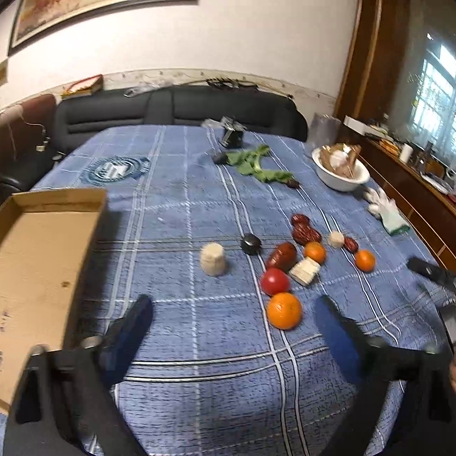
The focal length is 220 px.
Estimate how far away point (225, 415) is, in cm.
12.7
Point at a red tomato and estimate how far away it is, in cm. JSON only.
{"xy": [275, 281], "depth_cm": 21.5}
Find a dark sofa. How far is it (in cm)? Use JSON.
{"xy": [179, 109], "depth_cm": 112.5}
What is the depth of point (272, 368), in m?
0.165
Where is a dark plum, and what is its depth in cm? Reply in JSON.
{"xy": [251, 244], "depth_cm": 26.2}
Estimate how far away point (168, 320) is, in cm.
18.4
